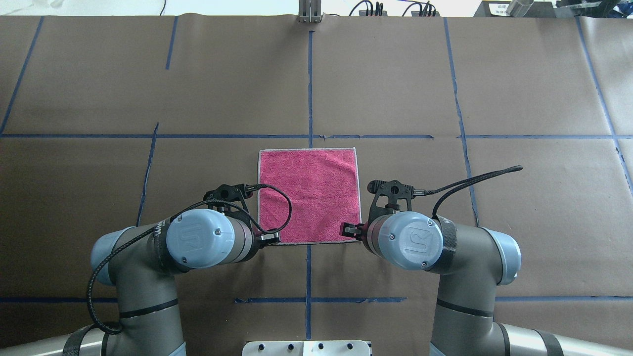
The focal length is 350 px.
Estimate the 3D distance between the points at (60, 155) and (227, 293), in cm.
55.6
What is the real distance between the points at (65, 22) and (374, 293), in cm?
115.9
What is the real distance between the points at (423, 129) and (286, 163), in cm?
36.9
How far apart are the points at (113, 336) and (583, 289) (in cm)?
91.4
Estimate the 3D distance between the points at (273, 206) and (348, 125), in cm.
29.0
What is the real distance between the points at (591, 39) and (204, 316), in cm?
129.7
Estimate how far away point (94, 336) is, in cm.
45.3
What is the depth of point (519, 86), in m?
0.957
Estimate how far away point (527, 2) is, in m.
1.074
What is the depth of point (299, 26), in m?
1.025
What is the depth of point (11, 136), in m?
0.891
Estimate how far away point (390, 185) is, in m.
0.615
